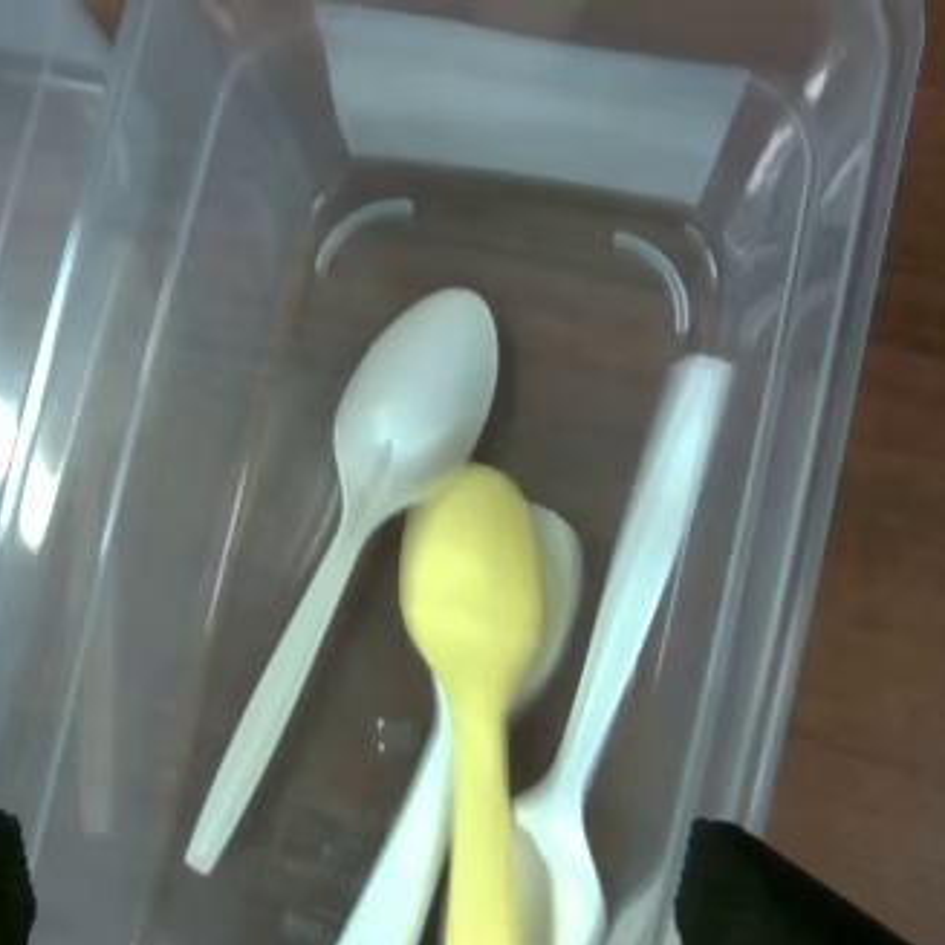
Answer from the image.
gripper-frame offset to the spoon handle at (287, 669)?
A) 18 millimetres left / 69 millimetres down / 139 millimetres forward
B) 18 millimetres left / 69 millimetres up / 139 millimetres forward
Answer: A) 18 millimetres left / 69 millimetres down / 139 millimetres forward
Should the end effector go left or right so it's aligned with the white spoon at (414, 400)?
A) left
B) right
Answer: B) right
